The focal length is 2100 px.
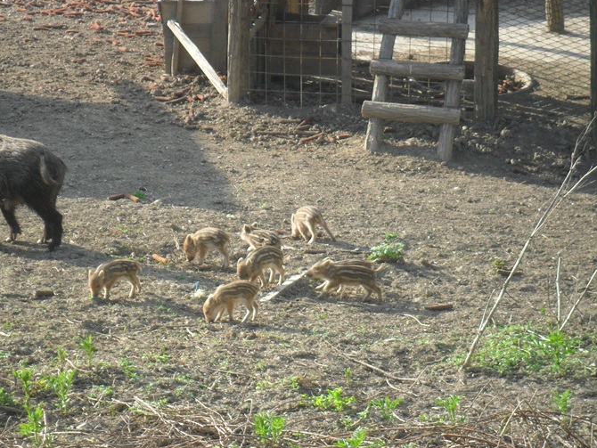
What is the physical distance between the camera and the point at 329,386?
1243 centimetres

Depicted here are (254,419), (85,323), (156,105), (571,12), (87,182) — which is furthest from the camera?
(571,12)

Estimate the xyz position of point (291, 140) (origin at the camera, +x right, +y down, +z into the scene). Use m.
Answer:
(-0.08, -0.96, 24.12)

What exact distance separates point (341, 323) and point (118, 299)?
5.76 feet

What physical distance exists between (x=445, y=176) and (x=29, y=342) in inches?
364

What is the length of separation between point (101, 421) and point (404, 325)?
3721mm

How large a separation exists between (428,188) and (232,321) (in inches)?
268

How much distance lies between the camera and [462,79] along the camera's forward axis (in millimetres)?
22524

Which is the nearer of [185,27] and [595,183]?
[595,183]

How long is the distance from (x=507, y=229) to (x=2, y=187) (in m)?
4.61

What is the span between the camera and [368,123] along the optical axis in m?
24.0

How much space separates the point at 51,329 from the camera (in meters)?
13.9

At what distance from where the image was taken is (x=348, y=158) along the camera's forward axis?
23.0 metres

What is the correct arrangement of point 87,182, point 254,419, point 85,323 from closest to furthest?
1. point 254,419
2. point 85,323
3. point 87,182

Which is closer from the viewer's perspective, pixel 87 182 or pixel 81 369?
pixel 81 369

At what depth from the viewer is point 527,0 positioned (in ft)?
121

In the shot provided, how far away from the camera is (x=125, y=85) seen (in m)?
27.2

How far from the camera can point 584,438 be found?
36.0 feet

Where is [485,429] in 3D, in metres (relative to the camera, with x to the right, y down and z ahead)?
(0.96, 1.06, 10.84)

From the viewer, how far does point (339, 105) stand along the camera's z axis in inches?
1005

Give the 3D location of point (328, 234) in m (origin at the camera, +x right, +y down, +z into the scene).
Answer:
(0.26, 0.09, 18.02)

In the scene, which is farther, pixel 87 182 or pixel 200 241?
pixel 87 182

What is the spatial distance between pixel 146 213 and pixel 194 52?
8.11 meters
